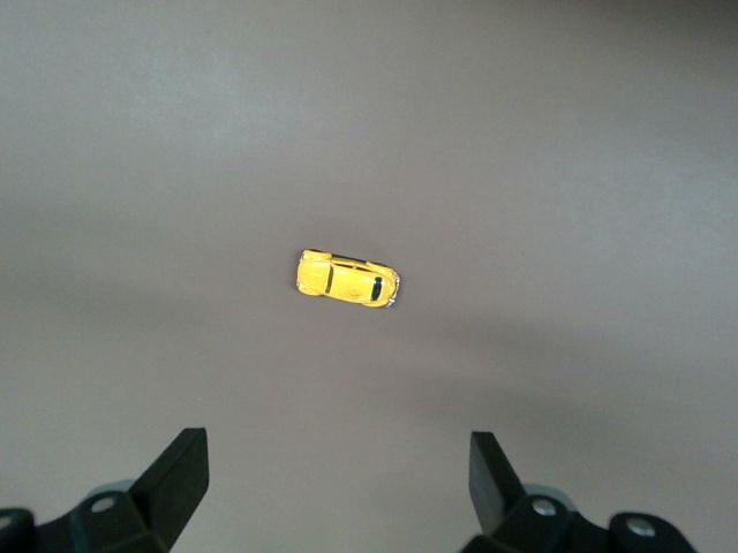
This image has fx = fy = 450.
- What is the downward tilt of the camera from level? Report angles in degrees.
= 80
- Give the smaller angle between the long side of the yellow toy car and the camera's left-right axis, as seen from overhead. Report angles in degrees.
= 11
